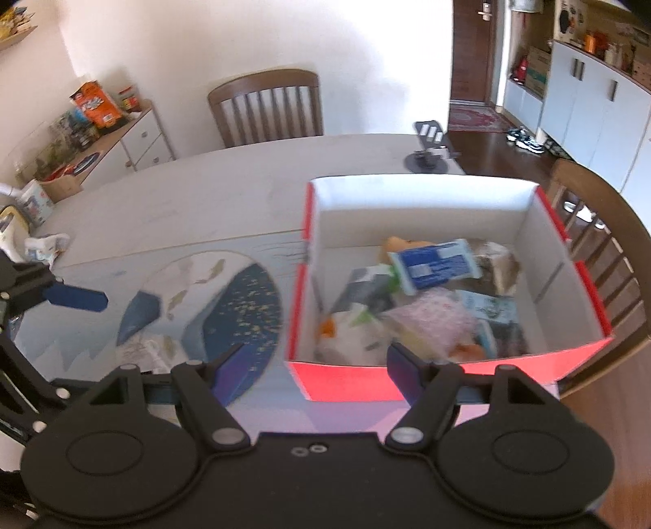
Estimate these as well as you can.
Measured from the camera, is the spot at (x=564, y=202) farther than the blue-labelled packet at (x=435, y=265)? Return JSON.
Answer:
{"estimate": true}
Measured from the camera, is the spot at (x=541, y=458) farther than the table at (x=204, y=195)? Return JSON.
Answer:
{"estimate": false}
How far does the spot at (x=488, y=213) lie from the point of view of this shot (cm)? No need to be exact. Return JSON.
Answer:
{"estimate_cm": 34}
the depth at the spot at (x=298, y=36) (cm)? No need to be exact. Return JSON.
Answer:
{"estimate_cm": 89}
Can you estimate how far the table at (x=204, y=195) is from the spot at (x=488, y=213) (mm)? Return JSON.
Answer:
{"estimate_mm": 478}
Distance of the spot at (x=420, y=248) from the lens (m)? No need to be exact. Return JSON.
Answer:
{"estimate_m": 0.31}
